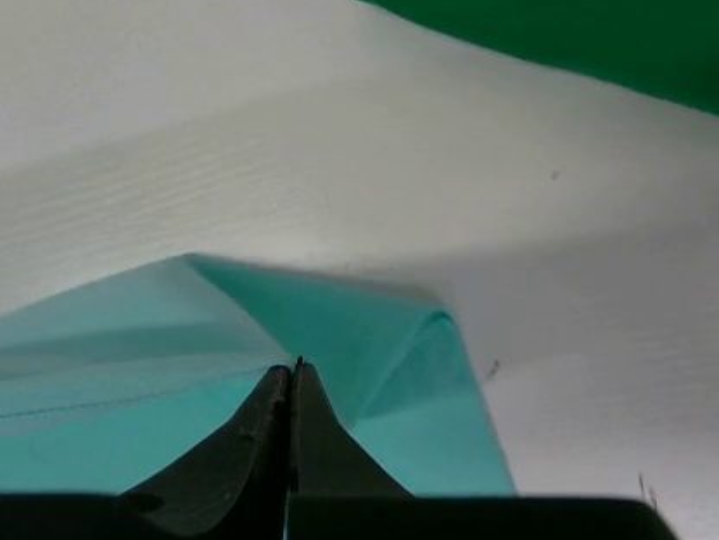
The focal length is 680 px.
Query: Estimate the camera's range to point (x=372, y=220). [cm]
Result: 27.0 cm.
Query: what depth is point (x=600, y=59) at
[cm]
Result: 23.2 cm.
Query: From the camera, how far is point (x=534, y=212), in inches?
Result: 10.4 in.
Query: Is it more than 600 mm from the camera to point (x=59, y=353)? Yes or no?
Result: No.
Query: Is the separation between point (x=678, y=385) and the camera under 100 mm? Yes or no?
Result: No.
